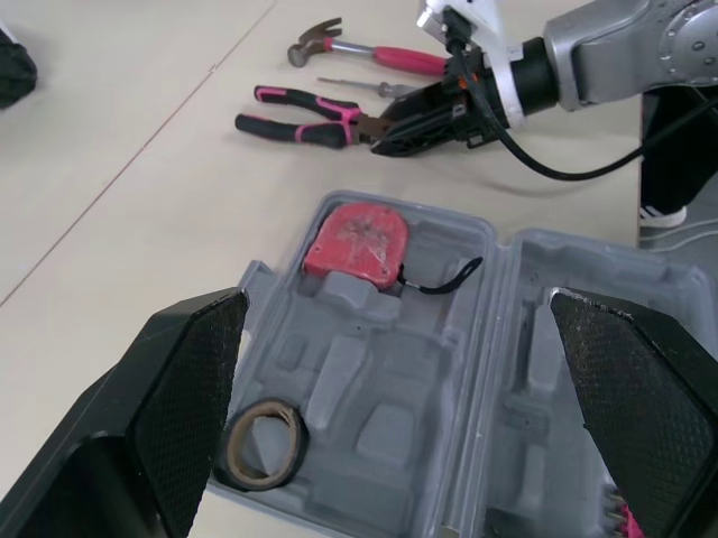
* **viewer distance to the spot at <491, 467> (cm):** 21.4
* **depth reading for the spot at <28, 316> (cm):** 28.6
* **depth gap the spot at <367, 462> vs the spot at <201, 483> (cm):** 14.6
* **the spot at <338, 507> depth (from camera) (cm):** 20.8
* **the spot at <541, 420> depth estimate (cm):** 22.7
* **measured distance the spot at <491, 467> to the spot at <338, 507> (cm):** 7.7
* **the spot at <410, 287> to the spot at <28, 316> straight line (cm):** 25.2
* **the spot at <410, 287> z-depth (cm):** 27.8
